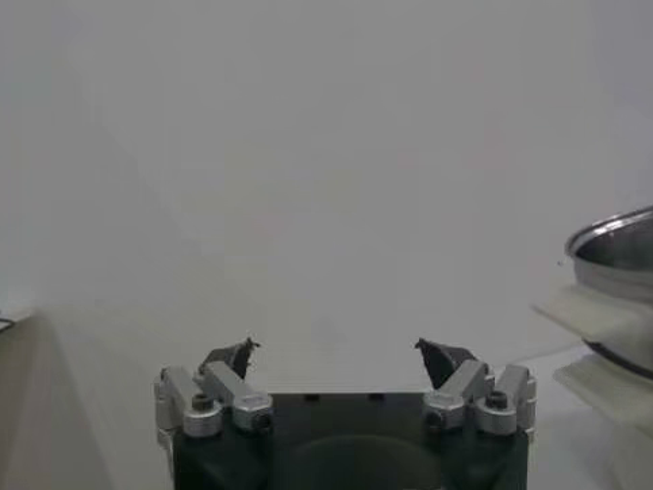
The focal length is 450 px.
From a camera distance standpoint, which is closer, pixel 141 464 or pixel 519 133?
pixel 519 133

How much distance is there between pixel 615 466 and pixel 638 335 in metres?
0.168

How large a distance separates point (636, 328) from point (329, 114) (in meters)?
0.440

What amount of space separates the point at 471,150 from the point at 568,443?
0.374 m

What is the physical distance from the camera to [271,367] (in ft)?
2.242

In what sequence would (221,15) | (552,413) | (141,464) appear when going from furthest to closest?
1. (141,464)
2. (221,15)
3. (552,413)

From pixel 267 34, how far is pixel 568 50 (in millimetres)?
401

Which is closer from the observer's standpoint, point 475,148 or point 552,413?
point 552,413

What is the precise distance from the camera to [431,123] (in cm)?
61.3

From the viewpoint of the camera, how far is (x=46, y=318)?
0.666m

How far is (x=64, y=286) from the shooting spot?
65.6 cm

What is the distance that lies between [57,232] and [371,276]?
1.530 feet

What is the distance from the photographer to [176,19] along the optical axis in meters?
0.586

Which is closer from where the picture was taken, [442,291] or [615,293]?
[615,293]

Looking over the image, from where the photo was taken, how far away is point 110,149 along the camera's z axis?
0.617 metres

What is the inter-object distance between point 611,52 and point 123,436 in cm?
91.3

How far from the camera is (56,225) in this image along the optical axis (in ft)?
2.091

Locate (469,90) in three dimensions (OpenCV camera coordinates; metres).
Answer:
(0.193, -0.208, 0.605)

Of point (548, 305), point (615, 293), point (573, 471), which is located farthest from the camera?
point (573, 471)

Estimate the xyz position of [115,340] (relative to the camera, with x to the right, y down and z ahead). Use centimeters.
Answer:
(-32.6, 14.7, 67.3)

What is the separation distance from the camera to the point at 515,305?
0.664 m

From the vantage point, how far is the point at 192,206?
0.633 metres

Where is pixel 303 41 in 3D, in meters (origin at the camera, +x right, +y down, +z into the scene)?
(-0.031, -0.271, 0.592)
